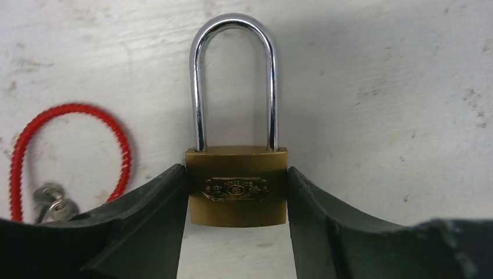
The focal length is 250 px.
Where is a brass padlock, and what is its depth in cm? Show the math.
Position in the image: (236, 174)
Edges: (194, 120), (277, 120)
Span in pixels = 277 - 194 = 83 px
True span ≈ 4.6 cm
Depth = focal length × true span / span in pixels = 250 × 4.6 / 83 = 13.9 cm
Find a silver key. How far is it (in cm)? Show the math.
Position in the image: (64, 208)
Edges: (51, 216), (76, 203)
Span in pixels = √((76 - 51)² + (216 - 203)²) = 28 px
True span ≈ 1.7 cm
Depth = focal length × true span / span in pixels = 250 × 1.7 / 28 = 15.2 cm
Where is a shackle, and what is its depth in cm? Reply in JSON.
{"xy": [227, 21], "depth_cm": 12.7}
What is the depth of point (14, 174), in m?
0.142
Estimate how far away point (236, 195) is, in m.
0.138
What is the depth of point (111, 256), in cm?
6.2
